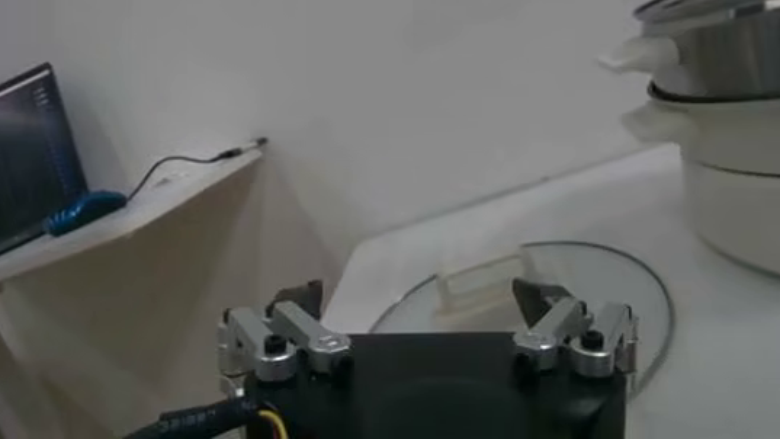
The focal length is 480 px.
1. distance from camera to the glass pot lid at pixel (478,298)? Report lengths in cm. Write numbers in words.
forty-three centimetres
